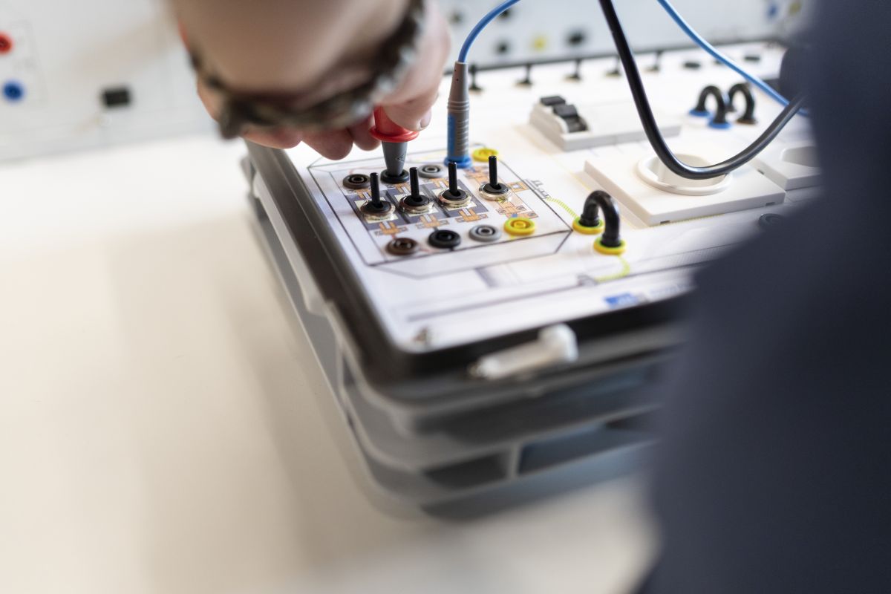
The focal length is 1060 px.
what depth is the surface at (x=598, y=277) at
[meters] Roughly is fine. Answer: around 0.48 metres
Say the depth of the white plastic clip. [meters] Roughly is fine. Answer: around 0.42 metres
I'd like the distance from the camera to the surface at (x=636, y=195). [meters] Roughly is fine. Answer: around 0.54 metres
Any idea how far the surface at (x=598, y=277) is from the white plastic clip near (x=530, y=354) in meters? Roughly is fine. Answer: around 0.07 metres
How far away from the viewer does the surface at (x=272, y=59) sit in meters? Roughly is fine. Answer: around 0.37 metres
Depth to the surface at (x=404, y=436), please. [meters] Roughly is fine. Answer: around 0.44 metres
